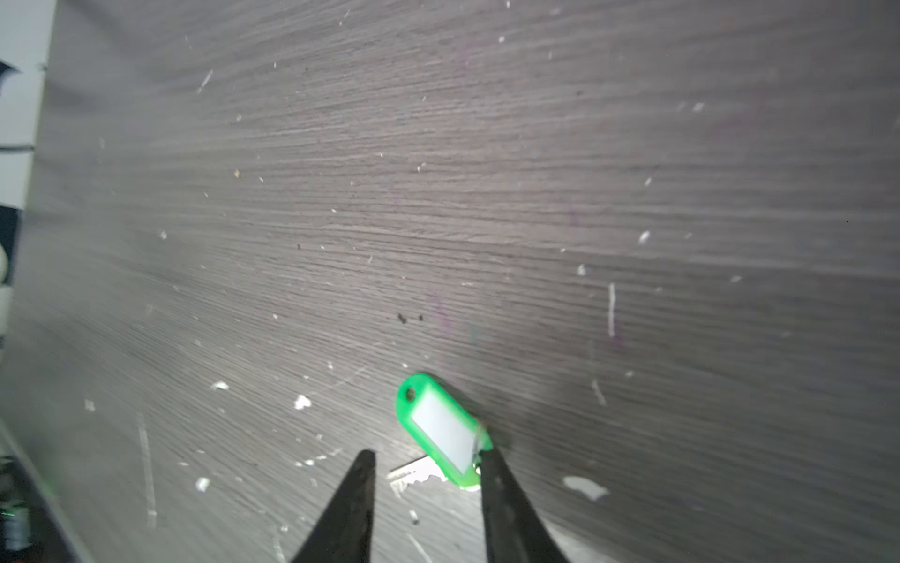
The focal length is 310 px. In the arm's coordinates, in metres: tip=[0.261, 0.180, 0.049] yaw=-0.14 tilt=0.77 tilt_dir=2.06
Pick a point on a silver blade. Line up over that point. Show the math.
Silver blade: pixel (416, 474)
Spot straight below the gripper: (466, 433)
Gap right in the image ≈ -0.025 m
Gap up in the image ≈ -0.020 m
Image right, in the arm's axes = (cos(yaw), sin(yaw)) = (cos(-0.14), sin(-0.14)) = (0.990, -0.140)
Image up, in the arm's axes = (-sin(yaw), cos(yaw)) = (0.140, 0.990)
Move = gap right × image right + gap up × image up = -0.025 × (0.990, -0.140) + (-0.020) × (0.140, 0.990) = (-0.028, -0.016) m
Goal = tip + move = (0.261, 0.180) + (-0.028, -0.016) = (0.233, 0.164) m
Length of the move = √((-0.028)² + (-0.016)²) = 0.032 m
Already lined up (within 0.02 m)? 0.032 ≥ 0.02, so no
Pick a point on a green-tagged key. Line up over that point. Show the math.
Green-tagged key: pixel (441, 428)
Spot straight below the gripper: (466, 433)
Gap right in the image ≈ -0.011 m
Gap up in the image ≈ 0.000 m
Image right, in the arm's axes = (cos(yaw), sin(yaw)) = (cos(-0.14), sin(-0.14)) = (0.990, -0.140)
Image up, in the arm's axes = (-sin(yaw), cos(yaw)) = (0.140, 0.990)
Move = gap right × image right + gap up × image up = -0.011 × (0.990, -0.140) + 0.000 × (0.140, 0.990) = (-0.011, 0.002) m
Goal = tip + move = (0.261, 0.180) + (-0.011, 0.002) = (0.250, 0.182) m
Length of the move = √((-0.011)² + 0.002²) = 0.011 m
Already lined up (within 0.02 m)? 0.011 < 0.02, so yes
